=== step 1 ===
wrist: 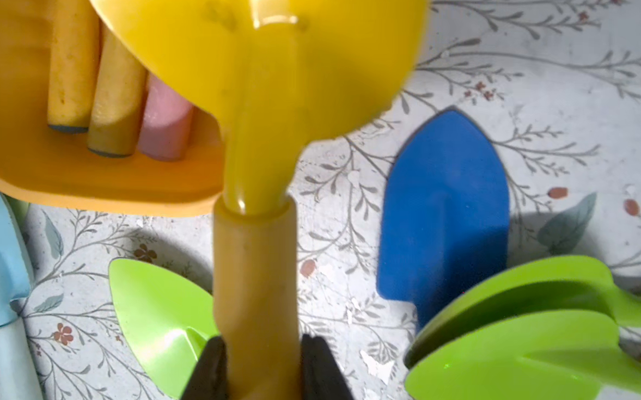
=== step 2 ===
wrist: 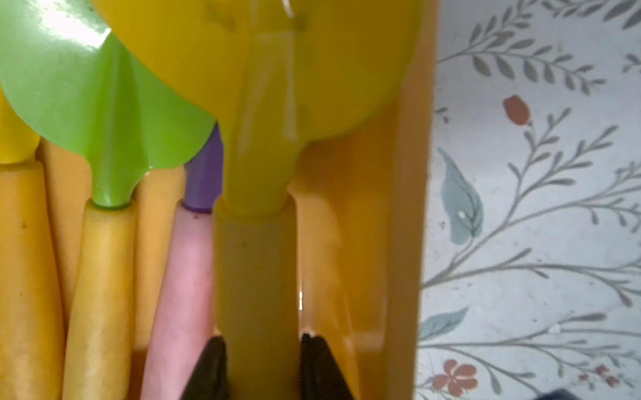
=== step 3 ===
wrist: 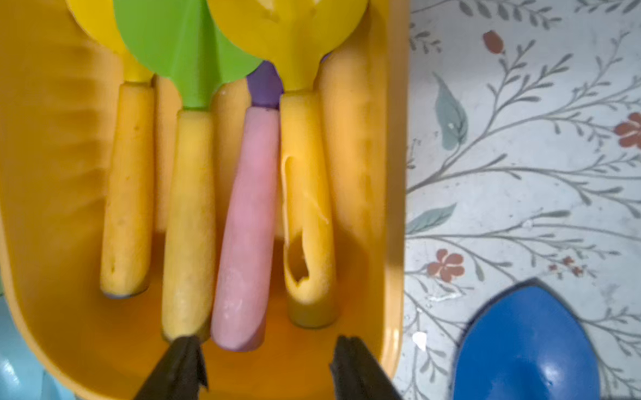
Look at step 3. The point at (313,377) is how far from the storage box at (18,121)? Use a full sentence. The direct distance between the storage box at (18,121) and the point at (313,377) works out to 16.7 cm.
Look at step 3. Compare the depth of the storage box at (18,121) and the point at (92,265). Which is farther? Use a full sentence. Looking at the storage box at (18,121) and the point at (92,265), the one further back is the point at (92,265).
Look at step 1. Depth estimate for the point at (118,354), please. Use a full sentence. The distance between the camera and the point at (118,354) comes out to 24.8 cm.
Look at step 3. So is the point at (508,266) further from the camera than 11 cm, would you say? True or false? true
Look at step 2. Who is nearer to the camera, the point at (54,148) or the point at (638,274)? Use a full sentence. In the comparison between the point at (54,148) and the point at (638,274), the closer to the camera is the point at (54,148).
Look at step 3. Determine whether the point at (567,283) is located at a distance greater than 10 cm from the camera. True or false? true
